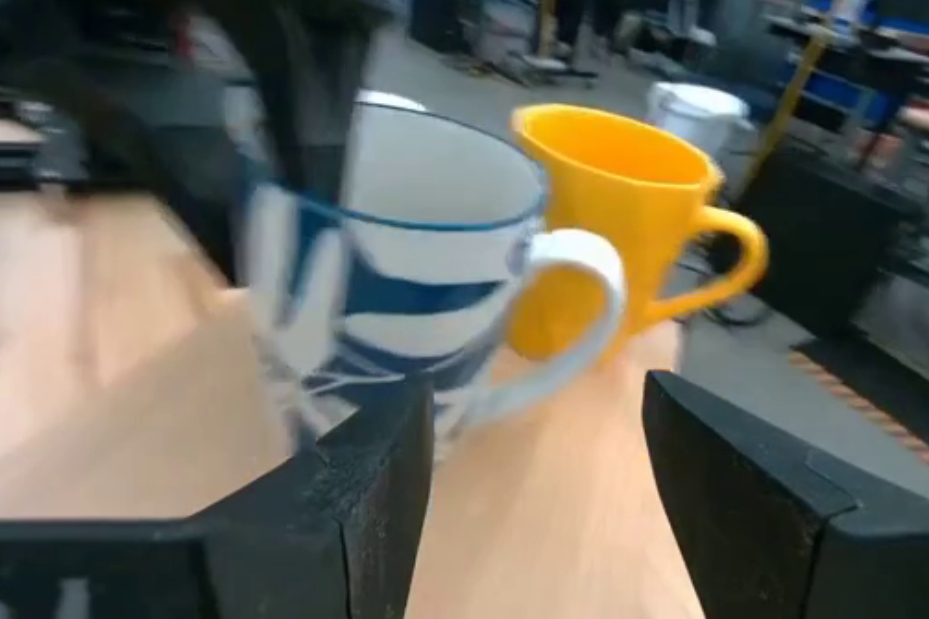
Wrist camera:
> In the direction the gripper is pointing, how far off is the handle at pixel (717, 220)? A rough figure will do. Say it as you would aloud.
Fifteen centimetres
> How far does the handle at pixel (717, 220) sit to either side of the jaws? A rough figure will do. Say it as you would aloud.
Nine centimetres to the right
